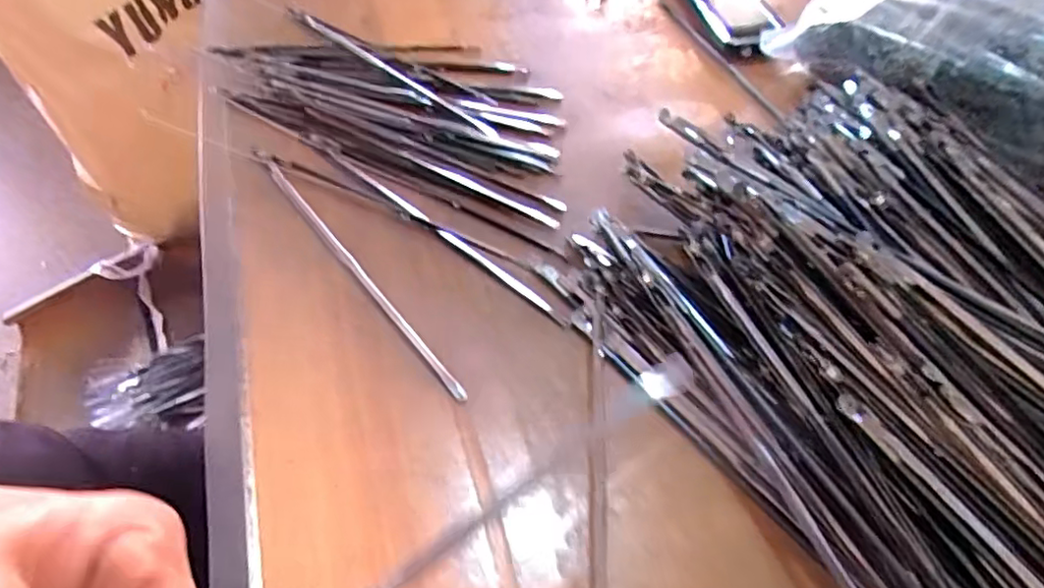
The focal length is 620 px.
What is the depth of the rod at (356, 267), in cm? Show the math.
Endpoints: (259, 152), (464, 402)
Actual size ≈ 15.7 cm
Size in the image = √((464 − 259)² + (402 − 152)²) = 323 px
Distance from the camera = focal length × actual size ÷ size in the image = 620 × 15.7 ÷ 323 = 30.1 cm
